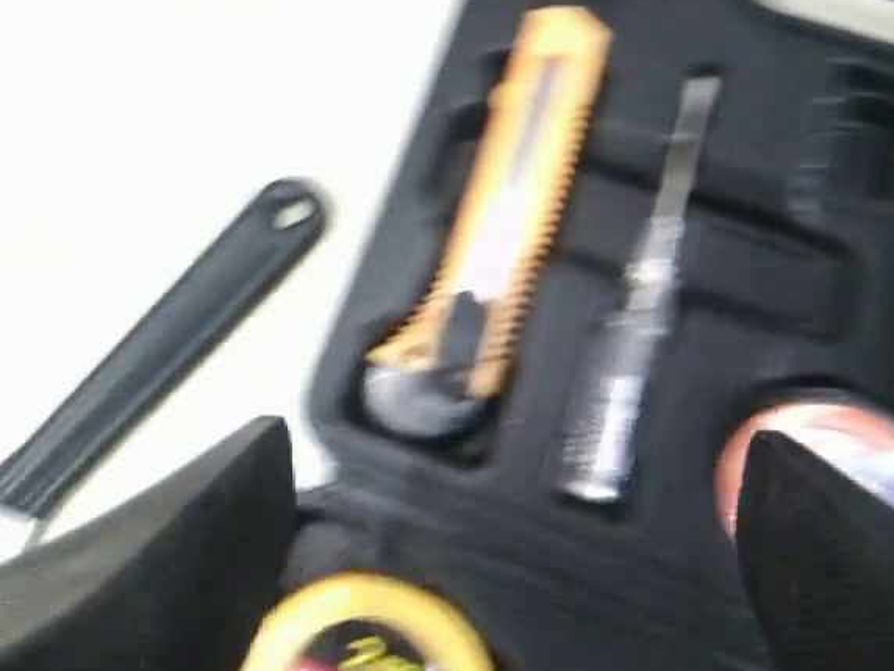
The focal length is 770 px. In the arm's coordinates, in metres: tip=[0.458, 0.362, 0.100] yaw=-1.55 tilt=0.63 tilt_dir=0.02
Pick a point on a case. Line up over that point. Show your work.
Case: pixel (876, 224)
Where the gripper would land: (497, 500)
Error right in the image: about 0.115 m
Error up in the image: about 0.084 m
Image right, in the arm's axes = (cos(yaw), sin(yaw)) = (cos(-1.55), sin(-1.55)) = (0.021, -1.000)
Image up, in the arm's axes = (-sin(yaw), cos(yaw)) = (1.000, 0.021)
Move = error right * image right + error up * image up = 0.115 * (0.021, -1.000) + 0.084 * (1.000, 0.021) = (0.086, -0.113) m
Target = tip + move = (0.458, 0.362) + (0.086, -0.113) = (0.544, 0.249) m
Length of the move = sqrt(0.086^2 + (-0.113)^2) = 0.142 m
Lined up to begin with (within 0.02 m)? 0.142 >= 0.02, so no
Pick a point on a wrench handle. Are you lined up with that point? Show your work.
Wrench handle: pixel (172, 341)
Where the gripper would land: (497, 500)
Error right in the image: about -0.097 m
Error up in the image: about 0.045 m
Image right, in the arm's axes = (cos(yaw), sin(yaw)) = (cos(-1.55), sin(-1.55)) = (0.021, -1.000)
Image up, in the arm's axes = (-sin(yaw), cos(yaw)) = (1.000, 0.021)
Move = error right * image right + error up * image up = -0.097 * (0.021, -1.000) + 0.045 * (1.000, 0.021) = (0.043, 0.098) m
Target = tip + move = (0.458, 0.362) + (0.043, 0.098) = (0.501, 0.460) m
Length of the move = sqrt(0.043^2 + 0.098^2) = 0.107 m
Lined up (within 0.02 m)? 0.107 >= 0.02, so no
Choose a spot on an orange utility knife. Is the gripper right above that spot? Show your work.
Orange utility knife: pixel (500, 208)
Where the gripper would land: (497, 500)
Error right in the image: about 0.001 m
Error up in the image: about 0.085 m
Image right, in the arm's axes = (cos(yaw), sin(yaw)) = (cos(-1.55), sin(-1.55)) = (0.021, -1.000)
Image up, in the arm's axes = (-sin(yaw), cos(yaw)) = (1.000, 0.021)
Move = error right * image right + error up * image up = 0.001 * (0.021, -1.000) + 0.085 * (1.000, 0.021) = (0.085, 0.001) m
Target = tip + move = (0.458, 0.362) + (0.085, 0.001) = (0.543, 0.363) m
Length of the move = sqrt(0.085^2 + 0.001^2) = 0.085 m
Lined up (within 0.02 m)? 0.085 >= 0.02, so no
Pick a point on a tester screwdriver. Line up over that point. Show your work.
Tester screwdriver: pixel (633, 318)
Where the gripper would land: (497, 500)
Error right in the image: about 0.039 m
Error up in the image: about 0.051 m
Image right, in the arm's axes = (cos(yaw), sin(yaw)) = (cos(-1.55), sin(-1.55)) = (0.021, -1.000)
Image up, in the arm's axes = (-sin(yaw), cos(yaw)) = (1.000, 0.021)
Move = error right * image right + error up * image up = 0.039 * (0.021, -1.000) + 0.051 * (1.000, 0.021) = (0.052, -0.038) m
Target = tip + move = (0.458, 0.362) + (0.052, -0.038) = (0.510, 0.324) m
Length of the move = sqrt(0.052^2 + (-0.038)^2) = 0.064 m
Lined up to begin with (within 0.02 m)? 0.064 >= 0.02, so no
